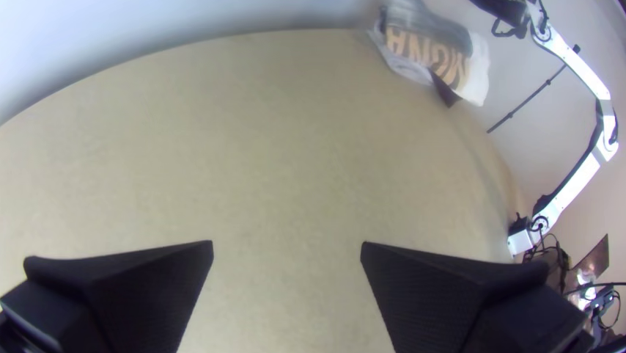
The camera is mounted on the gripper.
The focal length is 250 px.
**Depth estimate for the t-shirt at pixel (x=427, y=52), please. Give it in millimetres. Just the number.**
493

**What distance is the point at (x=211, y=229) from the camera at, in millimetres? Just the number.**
232

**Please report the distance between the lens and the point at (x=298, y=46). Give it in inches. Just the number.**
17.4

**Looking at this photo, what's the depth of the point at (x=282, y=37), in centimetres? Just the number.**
43.7

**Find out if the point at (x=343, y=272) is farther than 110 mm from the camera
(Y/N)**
Y

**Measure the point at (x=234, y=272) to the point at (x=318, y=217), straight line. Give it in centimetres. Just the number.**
11.3

